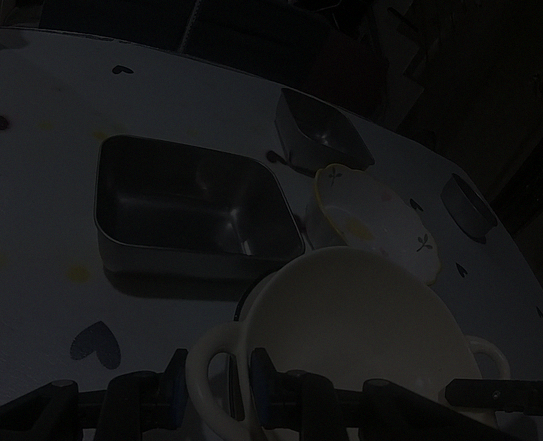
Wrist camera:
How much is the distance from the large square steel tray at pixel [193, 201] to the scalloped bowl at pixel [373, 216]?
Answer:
Approx. 19.1 cm.
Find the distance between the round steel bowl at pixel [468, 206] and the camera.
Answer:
Approx. 52.0 cm.
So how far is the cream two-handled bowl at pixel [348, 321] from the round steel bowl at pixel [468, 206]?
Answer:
Approx. 41.2 cm.
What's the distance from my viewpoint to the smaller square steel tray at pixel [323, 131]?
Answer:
Approx. 48.8 cm.
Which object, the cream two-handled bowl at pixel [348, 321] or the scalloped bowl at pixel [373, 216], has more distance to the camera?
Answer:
The scalloped bowl.
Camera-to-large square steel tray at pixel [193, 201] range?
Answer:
Approx. 27.9 cm.
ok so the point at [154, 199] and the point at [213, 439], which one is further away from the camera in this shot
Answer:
The point at [154, 199].
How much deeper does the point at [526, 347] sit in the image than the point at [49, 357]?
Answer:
Approx. 25.3 cm.
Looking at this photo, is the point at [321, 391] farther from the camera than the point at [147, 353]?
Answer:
No.
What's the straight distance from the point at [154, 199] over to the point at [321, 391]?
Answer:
Approx. 21.0 cm.
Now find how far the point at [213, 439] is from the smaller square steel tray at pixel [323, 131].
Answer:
Approx. 40.9 cm.
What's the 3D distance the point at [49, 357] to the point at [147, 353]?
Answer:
Approx. 5.3 cm.
